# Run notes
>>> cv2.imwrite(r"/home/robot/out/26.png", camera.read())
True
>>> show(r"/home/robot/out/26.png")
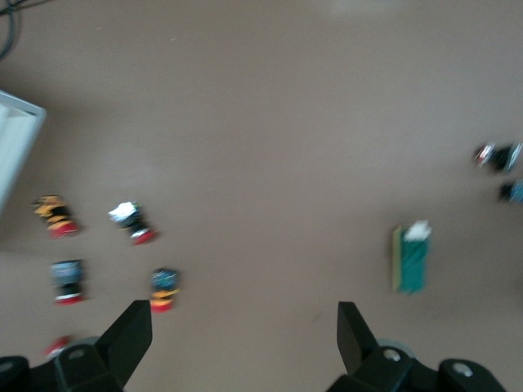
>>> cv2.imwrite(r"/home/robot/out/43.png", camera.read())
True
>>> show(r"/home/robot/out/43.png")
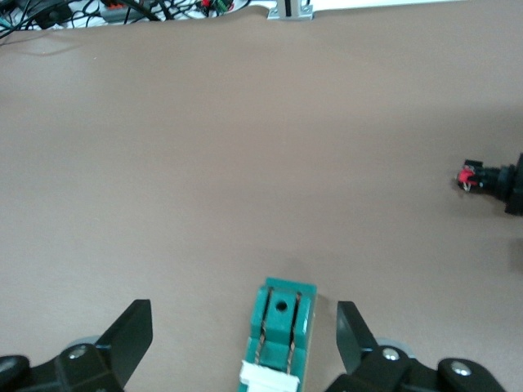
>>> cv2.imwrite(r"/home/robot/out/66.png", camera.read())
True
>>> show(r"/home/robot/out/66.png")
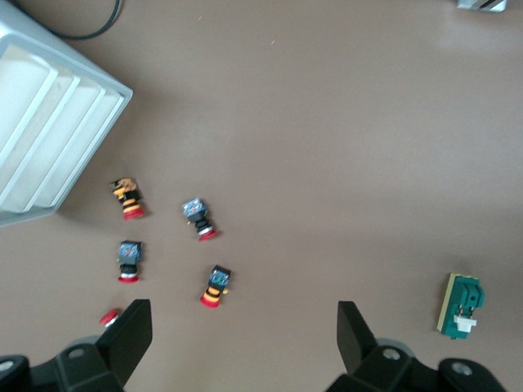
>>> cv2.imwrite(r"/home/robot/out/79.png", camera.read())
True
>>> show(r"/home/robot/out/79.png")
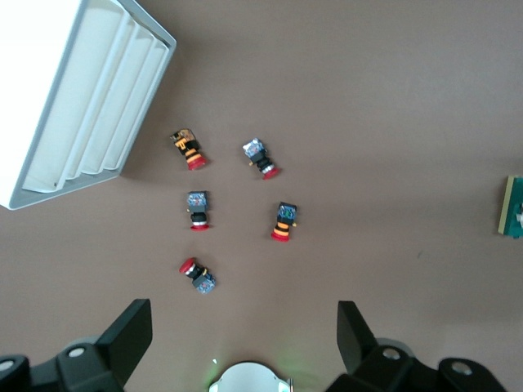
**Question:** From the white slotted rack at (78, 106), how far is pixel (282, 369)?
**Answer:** Around 68.0 cm, point to point.

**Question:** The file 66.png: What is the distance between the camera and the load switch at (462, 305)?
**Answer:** Maybe 58.4 cm.

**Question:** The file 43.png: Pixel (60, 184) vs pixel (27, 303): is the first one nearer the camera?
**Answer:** no

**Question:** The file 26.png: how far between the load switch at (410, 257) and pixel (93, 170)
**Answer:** Estimated: 61.5 cm.

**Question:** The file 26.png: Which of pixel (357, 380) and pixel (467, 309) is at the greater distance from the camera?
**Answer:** It's pixel (467, 309).

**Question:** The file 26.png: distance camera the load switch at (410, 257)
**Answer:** I'd estimate 58.9 cm.

